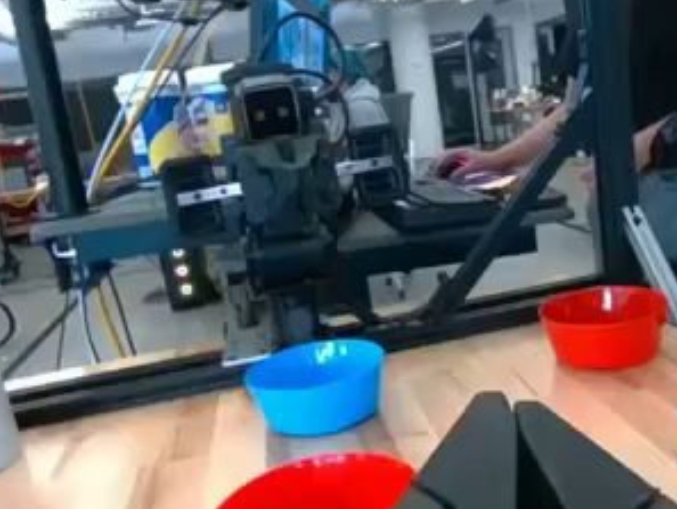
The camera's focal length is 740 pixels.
Input: How far away from the viewer does the surface at <219, 491> sit?
Output: 54.7 cm
Input: what depth is the surface at <160, 507> at
Output: 53.9 cm
Input: Range to the surface at <33, 430>?
Output: 70.2 cm
Input: What depth would a depth sensor at the camera report for the surface at <162, 425>?
Output: 67.0 cm
Input: Ranking the surface at <411, 389> and the surface at <593, 192> by distance from the camera, which comes out farther?
Output: the surface at <593, 192>
Input: What distance is the surface at <486, 197> from the camera at?
Output: 84.9 cm
Input: how far between the surface at <593, 192> and the surface at <219, 491>
Output: 46.7 cm
